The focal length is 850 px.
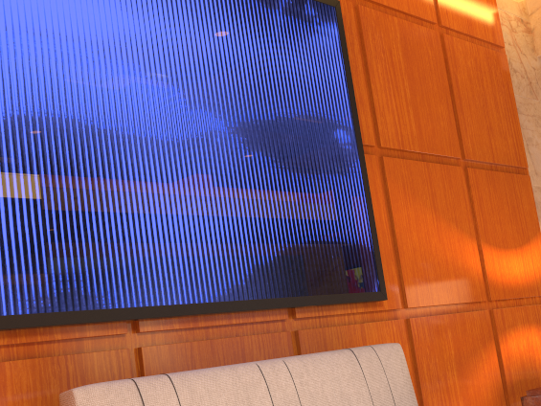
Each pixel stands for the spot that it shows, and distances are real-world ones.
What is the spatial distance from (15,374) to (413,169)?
2.45 metres

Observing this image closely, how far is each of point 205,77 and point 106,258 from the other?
0.90 m

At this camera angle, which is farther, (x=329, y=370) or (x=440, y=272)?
(x=440, y=272)

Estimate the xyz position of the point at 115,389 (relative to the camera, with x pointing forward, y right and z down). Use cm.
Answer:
(247, -45, 54)

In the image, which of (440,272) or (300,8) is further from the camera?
(440,272)

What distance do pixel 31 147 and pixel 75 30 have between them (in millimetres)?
486

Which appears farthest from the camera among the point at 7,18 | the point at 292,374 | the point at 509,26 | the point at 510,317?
the point at 509,26

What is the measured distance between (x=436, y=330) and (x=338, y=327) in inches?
29.6

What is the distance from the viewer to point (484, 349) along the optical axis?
14.6 ft

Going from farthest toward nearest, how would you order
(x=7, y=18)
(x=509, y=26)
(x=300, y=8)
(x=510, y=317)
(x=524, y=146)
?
1. (x=509, y=26)
2. (x=524, y=146)
3. (x=510, y=317)
4. (x=300, y=8)
5. (x=7, y=18)

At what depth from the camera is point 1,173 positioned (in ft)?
8.47

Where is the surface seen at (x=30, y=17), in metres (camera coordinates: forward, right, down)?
(2.79, -0.79, -0.61)

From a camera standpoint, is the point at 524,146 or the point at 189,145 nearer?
the point at 189,145

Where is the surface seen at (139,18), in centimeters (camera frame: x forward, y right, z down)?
(314, -48, -68)

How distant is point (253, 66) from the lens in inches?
139

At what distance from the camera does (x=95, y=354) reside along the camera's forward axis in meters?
2.73

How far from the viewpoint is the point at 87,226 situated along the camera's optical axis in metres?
2.76

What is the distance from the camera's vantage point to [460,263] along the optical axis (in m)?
4.47

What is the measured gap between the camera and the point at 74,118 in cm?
282

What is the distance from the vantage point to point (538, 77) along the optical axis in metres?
5.84

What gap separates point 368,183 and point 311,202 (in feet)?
1.41

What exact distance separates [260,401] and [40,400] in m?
0.72

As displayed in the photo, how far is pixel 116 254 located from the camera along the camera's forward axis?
9.25 feet
